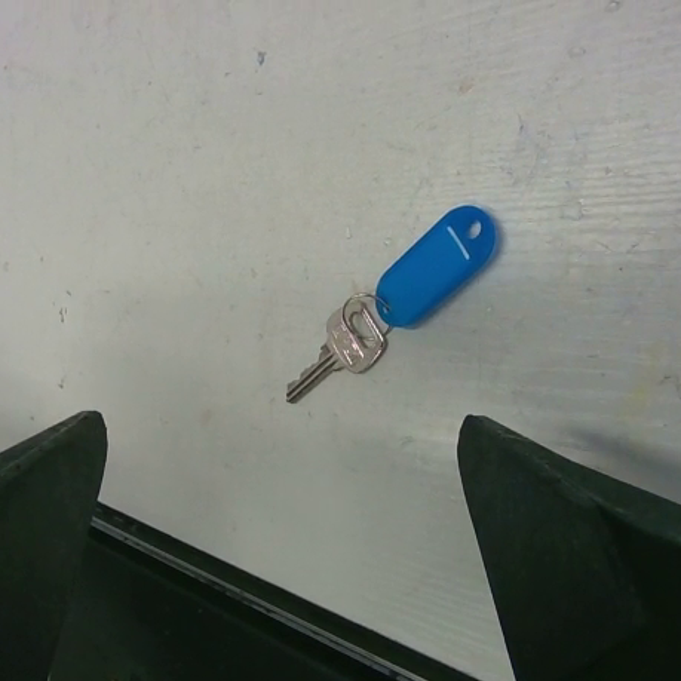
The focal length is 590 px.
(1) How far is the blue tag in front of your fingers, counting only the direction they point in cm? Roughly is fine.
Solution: The gripper's remaining advance to be level with the blue tag is 6 centimetres.
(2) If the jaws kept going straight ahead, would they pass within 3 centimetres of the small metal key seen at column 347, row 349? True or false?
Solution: False.
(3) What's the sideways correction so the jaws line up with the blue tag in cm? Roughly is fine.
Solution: With respect to the gripper tips, the lateral displacement of the blue tag is 5 centimetres right.
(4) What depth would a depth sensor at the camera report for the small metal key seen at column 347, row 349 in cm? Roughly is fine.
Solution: The small metal key seen at column 347, row 349 sits 22 centimetres from the camera.
